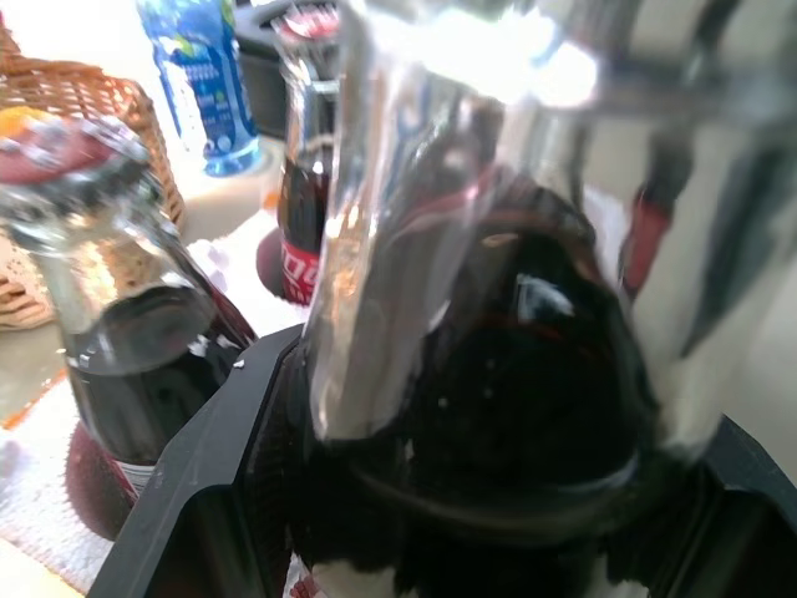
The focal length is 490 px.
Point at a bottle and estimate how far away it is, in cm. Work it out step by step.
Pixel: (189, 31)
Edges: (165, 91), (241, 77)
Size in pixels = √((241 − 165)² + (91 − 77)²) = 77 px
True size ≈ 6.8 cm
Depth = focal length × true size ÷ size in pixels = 490 × 6.8 ÷ 77 = 43.3 cm
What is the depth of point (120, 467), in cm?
13.6
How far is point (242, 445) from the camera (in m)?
0.061
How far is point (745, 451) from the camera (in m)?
0.065
